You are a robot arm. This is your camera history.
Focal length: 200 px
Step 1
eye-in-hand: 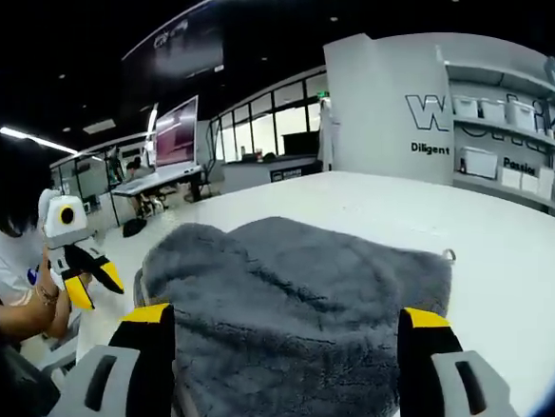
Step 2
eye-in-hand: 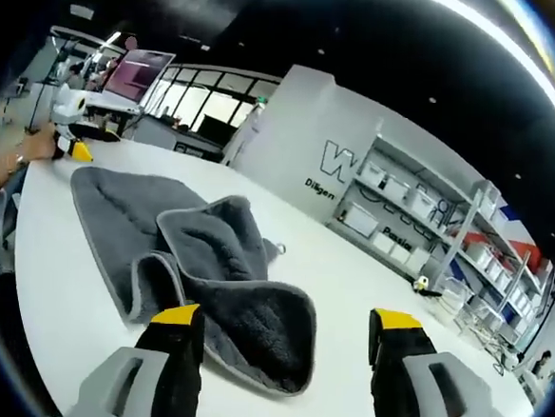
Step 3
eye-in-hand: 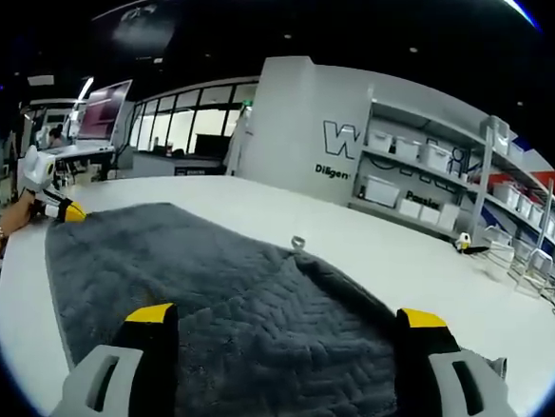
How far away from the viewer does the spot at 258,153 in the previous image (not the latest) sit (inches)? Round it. 118 inches
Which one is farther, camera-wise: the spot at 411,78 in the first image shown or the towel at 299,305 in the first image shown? The spot at 411,78 in the first image shown
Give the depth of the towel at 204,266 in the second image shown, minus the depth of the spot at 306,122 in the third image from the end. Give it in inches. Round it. -145 inches
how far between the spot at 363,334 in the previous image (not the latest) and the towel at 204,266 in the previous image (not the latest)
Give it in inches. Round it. 11 inches
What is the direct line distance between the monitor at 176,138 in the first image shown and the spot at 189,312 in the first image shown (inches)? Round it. 26 inches
